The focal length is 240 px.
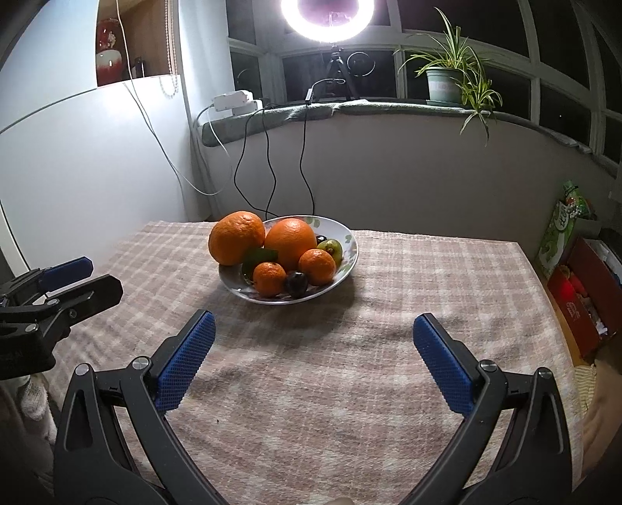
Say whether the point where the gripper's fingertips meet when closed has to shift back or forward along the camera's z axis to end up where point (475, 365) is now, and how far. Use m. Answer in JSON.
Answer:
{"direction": "back", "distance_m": 0.067}

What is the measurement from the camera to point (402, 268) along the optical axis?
29.8 centimetres

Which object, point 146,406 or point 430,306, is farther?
point 430,306

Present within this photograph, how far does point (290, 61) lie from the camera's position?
1.094m

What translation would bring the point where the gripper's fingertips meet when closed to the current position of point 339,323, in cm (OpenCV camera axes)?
(2.7, 4.4, 11.0)

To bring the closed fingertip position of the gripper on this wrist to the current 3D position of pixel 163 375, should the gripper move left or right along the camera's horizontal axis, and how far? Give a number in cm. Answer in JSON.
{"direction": "left", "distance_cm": 5.1}

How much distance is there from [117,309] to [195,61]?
78.0 cm

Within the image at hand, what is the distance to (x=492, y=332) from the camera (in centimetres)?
19.1

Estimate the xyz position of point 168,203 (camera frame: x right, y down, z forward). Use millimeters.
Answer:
(-424, -124, 607)

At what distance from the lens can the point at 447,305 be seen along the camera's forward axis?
0.772 feet

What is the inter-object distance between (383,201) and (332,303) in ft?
1.470

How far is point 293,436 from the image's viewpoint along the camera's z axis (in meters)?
0.143

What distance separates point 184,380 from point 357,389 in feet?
0.501

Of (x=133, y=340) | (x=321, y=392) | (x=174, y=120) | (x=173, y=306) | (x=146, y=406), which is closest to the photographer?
(x=146, y=406)

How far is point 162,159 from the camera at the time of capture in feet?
1.829

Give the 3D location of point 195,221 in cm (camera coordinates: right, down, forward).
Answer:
(-39.4, -8.1, 73.7)

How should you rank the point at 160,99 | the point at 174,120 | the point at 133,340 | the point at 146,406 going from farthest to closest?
the point at 174,120, the point at 160,99, the point at 133,340, the point at 146,406

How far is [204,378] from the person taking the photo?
7.38 inches

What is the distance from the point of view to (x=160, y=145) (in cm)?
53.9

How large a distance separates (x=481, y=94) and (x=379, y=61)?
38.19 inches

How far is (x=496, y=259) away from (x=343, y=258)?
0.237 m

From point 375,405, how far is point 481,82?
577 mm

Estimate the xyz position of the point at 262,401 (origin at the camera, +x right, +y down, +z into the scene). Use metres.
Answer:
(-0.043, 0.134, 0.170)

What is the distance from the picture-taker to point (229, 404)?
0.549ft

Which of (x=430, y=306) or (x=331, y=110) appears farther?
(x=331, y=110)

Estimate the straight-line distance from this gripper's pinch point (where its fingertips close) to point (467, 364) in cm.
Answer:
8.5

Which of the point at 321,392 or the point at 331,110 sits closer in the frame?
the point at 321,392
